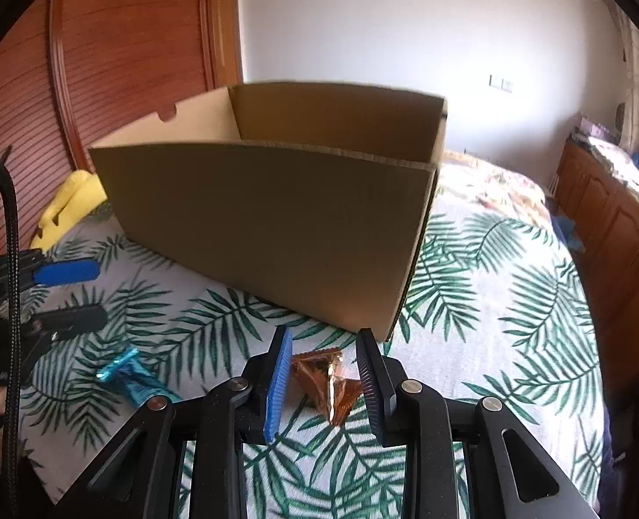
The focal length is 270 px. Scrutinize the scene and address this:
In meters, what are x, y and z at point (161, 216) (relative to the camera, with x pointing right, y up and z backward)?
(-0.122, 0.033, -0.182)

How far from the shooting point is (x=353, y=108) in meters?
0.285

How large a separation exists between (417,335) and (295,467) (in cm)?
11.7

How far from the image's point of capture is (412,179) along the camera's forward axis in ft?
0.291

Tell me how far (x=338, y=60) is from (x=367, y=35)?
28.8 centimetres

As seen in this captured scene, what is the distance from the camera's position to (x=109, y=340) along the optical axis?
0.167m

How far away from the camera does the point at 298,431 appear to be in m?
0.130

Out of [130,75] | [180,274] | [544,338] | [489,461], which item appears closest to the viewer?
[489,461]

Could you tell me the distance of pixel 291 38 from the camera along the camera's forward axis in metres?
1.501

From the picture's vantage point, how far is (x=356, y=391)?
13.0 cm

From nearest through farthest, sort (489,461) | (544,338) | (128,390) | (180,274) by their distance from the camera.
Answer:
(489,461)
(128,390)
(544,338)
(180,274)

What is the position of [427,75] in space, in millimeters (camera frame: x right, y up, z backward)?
(707, 1221, -1385)

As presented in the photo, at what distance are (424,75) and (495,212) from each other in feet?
5.522

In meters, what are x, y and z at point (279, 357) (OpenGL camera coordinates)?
(-0.015, -0.036, -0.096)

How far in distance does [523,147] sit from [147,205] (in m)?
2.117

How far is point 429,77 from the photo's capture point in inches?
54.76

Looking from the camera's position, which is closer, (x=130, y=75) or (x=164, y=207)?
(x=164, y=207)

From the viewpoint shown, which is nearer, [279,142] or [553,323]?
[553,323]

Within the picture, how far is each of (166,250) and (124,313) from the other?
0.071m

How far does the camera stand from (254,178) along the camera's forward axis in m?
0.117

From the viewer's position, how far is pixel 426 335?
0.567 feet

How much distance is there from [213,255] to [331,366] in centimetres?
11.2
